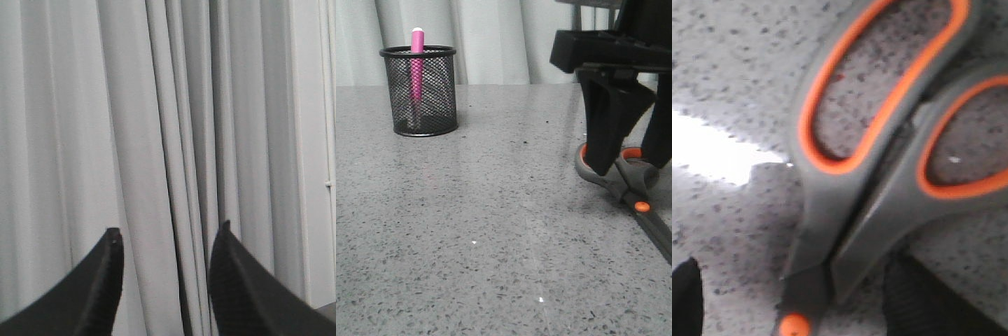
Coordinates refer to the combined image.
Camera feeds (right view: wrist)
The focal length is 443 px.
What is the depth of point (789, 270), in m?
0.15
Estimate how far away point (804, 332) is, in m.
0.15
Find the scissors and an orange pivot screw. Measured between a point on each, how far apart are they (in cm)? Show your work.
Scissors: at (866, 160), depth ≈ 13.6 cm
Orange pivot screw: at (794, 328), depth ≈ 14.6 cm
Gap in the image plane ≈ 5.9 cm
Depth gap = 14.6 − 13.6 = 1.0 cm
Distance = √(gap in the image plane² + depth gap²) = √(5.9² + 1.0²) = 6.0 cm
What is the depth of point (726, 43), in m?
0.14
